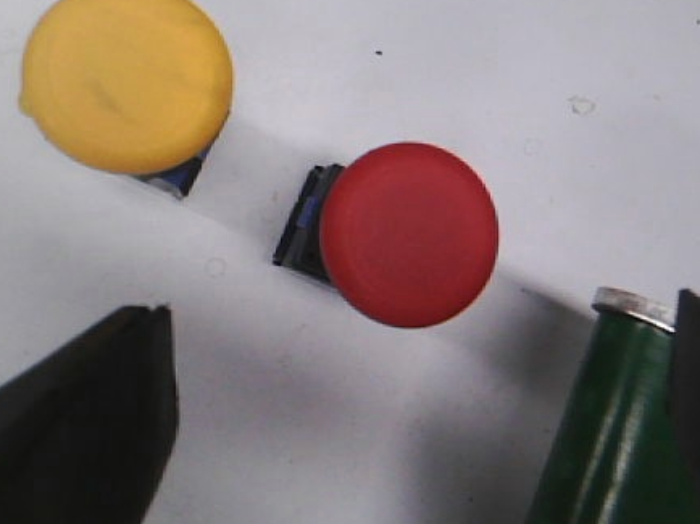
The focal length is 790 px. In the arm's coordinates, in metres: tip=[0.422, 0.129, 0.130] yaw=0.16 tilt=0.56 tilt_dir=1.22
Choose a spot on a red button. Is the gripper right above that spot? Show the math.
Red button: at (408, 220)
Spot straight below the gripper: (288, 334)
Error right in the picture ≈ 0.012 m
Error up in the picture ≈ 0.029 m
Picture right, in the arm's axes = (cos(yaw), sin(yaw)) = (cos(0.16), sin(0.16)) = (0.987, 0.159)
Picture up, in the arm's axes = (-sin(yaw), cos(yaw)) = (-0.159, 0.987)
Move = error right * picture right + error up * picture up = 0.012 * (0.987, 0.159) + 0.029 * (-0.159, 0.987) = (0.007, 0.031) m
New position = tip + move = (0.422, 0.129) + (0.007, 0.031) = (0.429, 0.160) m
Distance to move = sqrt(0.007^2 + 0.031^2) = 0.032 m
Lined up (within 0.02 m)? 0.032 >= 0.02, so no
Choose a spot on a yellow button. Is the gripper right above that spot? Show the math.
Yellow button: at (128, 74)
Spot straight below the gripper: (288, 334)
Error right in the picture ≈ -0.045 m
Error up in the picture ≈ 0.055 m
Picture right, in the arm's axes = (cos(yaw), sin(yaw)) = (cos(0.16), sin(0.16)) = (0.987, 0.159)
Picture up, in the arm's axes = (-sin(yaw), cos(yaw)) = (-0.159, 0.987)
Move = error right * picture right + error up * picture up = -0.045 * (0.987, 0.159) + 0.055 * (-0.159, 0.987) = (-0.053, 0.047) m
New position = tip + move = (0.422, 0.129) + (-0.053, 0.047) = (0.369, 0.176) m
Distance to move = sqrt((-0.053)^2 + 0.047^2) = 0.071 m
Lined up (within 0.02 m)? 0.071 >= 0.02, so no
